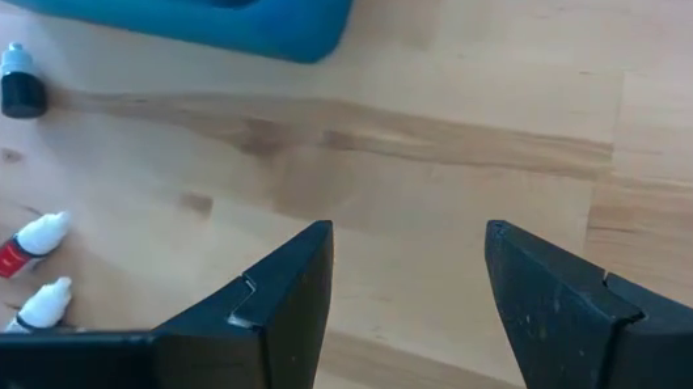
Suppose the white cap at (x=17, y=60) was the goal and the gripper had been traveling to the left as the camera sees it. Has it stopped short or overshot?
stopped short
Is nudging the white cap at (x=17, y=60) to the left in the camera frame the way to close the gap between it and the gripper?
no
